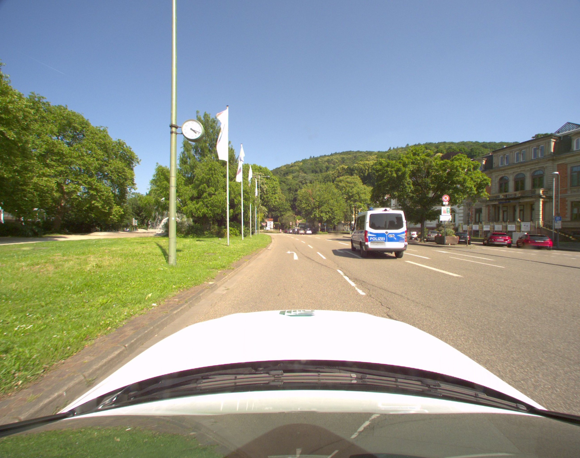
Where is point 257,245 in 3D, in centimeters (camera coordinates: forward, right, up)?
(1661, -277, -133)

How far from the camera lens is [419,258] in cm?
1058

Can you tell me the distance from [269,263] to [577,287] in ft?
30.9

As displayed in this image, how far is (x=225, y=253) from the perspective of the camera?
11.3 meters

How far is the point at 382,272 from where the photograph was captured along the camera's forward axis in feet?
23.8

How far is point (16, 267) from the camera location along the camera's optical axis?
5668 millimetres

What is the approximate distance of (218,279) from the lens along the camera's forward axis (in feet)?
20.1

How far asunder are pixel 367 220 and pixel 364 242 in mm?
1015

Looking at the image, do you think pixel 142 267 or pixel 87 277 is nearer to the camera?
pixel 87 277

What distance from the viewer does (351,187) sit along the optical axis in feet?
259

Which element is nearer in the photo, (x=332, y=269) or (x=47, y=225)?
(x=332, y=269)

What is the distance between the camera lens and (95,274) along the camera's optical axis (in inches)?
213

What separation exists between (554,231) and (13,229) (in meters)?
62.5

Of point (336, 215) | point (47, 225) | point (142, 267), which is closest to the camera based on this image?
point (142, 267)

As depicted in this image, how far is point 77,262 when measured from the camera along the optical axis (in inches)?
250

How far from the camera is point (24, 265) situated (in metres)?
5.74

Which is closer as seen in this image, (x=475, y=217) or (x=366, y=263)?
(x=366, y=263)

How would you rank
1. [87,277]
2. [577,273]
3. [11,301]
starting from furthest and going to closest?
[577,273], [87,277], [11,301]

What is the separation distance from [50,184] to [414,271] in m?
31.9

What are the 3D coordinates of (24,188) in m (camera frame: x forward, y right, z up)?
(20.35, -25.32, 3.61)

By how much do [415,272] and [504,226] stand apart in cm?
3428

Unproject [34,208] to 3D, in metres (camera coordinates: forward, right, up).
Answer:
(21.10, -25.23, 1.82)

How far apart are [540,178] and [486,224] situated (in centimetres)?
1256
